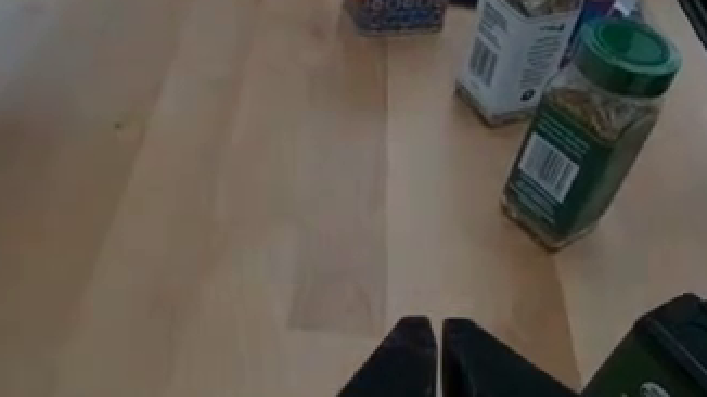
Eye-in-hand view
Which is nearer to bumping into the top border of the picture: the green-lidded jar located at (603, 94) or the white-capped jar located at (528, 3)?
the white-capped jar

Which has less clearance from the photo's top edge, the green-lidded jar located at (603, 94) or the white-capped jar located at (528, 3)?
the white-capped jar

